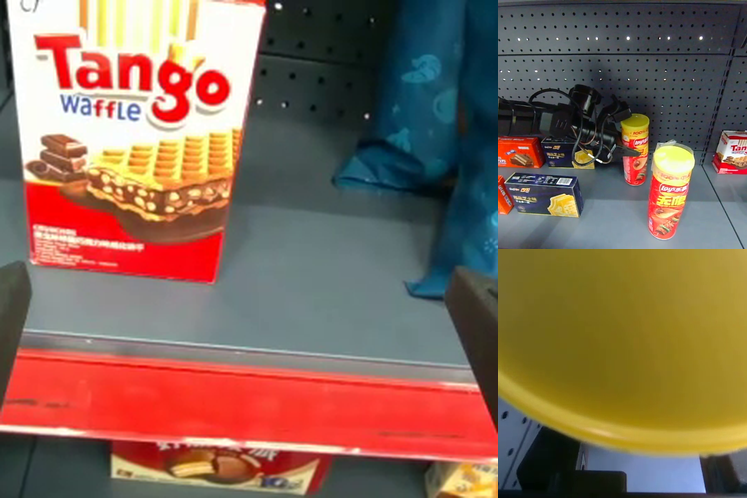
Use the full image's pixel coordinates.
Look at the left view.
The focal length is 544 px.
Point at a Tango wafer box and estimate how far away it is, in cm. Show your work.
Pixel: (136, 135)
Edges: (20, 141), (241, 141)
Apparent size = 241 - 20 = 221 px
True size ~ 9.6 cm
Depth = focal length * true size / apparent size = 544 * 9.6 / 221 = 23.6 cm
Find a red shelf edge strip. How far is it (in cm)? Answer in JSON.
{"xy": [171, 407], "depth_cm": 25.6}
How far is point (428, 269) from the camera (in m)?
0.32
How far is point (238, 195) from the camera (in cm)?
36.3
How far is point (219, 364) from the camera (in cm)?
25.4
